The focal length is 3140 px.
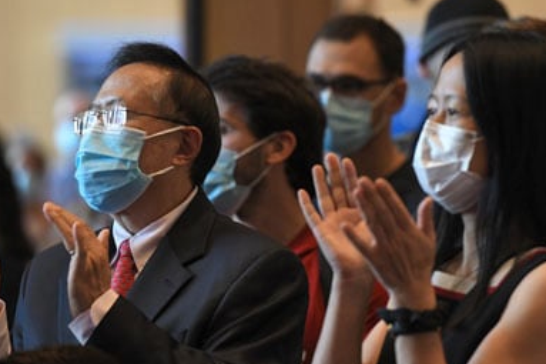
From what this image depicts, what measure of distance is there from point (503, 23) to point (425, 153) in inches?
61.3

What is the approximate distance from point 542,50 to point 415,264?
70 centimetres

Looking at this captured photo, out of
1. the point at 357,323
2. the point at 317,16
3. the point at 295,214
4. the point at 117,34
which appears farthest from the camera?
the point at 117,34

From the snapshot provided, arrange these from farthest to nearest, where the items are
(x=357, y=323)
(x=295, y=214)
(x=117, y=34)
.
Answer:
(x=117, y=34) → (x=295, y=214) → (x=357, y=323)

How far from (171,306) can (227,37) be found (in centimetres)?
682

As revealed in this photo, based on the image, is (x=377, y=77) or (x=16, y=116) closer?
(x=377, y=77)

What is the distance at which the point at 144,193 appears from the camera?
643cm

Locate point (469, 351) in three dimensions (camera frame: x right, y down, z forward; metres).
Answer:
(0.35, 0.30, 5.62)

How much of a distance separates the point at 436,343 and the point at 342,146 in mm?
3625

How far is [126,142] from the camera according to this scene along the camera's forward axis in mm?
6409

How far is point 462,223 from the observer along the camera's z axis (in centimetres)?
611

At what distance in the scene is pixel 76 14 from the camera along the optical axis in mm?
29633

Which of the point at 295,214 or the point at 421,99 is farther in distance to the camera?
the point at 421,99

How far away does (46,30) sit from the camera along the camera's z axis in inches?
1166

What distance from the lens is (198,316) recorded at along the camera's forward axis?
19.5 ft

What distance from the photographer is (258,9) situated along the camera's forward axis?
12.7 meters

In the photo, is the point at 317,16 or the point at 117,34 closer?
the point at 317,16

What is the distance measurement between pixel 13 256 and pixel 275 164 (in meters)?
4.50

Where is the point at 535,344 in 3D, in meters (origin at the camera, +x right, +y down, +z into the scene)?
(0.45, 0.28, 5.41)

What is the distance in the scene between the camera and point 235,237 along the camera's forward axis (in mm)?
6218

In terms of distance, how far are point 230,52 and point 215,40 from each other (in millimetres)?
94

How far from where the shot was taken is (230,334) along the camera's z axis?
5865 millimetres

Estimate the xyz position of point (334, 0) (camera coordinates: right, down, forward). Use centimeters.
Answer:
(25, -72, 1259)
